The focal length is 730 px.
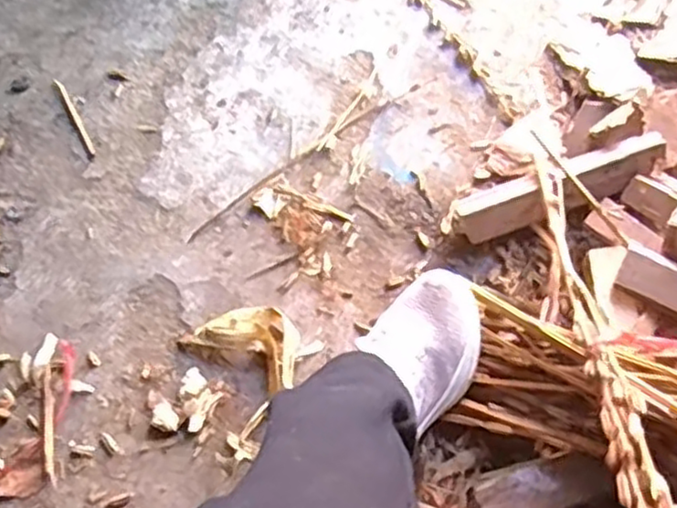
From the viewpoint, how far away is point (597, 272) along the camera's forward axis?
73.6cm

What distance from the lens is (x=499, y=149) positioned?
2.798 ft

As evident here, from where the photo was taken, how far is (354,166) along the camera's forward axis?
2.824 ft

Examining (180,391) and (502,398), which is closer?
(502,398)

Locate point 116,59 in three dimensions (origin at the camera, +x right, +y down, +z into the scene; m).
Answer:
(-0.270, -0.236, 0.895)

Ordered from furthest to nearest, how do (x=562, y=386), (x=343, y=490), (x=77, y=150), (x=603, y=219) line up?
(x=77, y=150)
(x=603, y=219)
(x=562, y=386)
(x=343, y=490)

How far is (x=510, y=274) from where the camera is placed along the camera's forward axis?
791 millimetres

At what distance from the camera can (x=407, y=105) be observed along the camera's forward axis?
889 millimetres

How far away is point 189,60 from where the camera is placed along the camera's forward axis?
90.9cm

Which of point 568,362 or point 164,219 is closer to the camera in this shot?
point 568,362

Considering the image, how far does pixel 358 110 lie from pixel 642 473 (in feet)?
1.756

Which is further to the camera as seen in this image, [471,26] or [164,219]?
[471,26]

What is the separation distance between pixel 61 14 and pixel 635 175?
0.714 metres

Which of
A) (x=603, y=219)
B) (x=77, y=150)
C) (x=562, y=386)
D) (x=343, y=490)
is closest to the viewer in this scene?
(x=343, y=490)

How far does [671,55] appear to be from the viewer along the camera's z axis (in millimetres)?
877

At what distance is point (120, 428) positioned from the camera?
74.7 centimetres

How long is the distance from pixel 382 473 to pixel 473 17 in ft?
2.254

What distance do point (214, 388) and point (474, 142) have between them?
0.414 meters

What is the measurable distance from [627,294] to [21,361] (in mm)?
623

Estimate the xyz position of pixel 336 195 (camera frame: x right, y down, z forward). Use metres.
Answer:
(-0.002, -0.067, 0.846)

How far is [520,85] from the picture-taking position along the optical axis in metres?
0.889

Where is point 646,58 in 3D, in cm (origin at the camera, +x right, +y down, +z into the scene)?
(38.0, -24.2, 88.4)

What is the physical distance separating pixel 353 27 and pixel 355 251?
1.003 feet
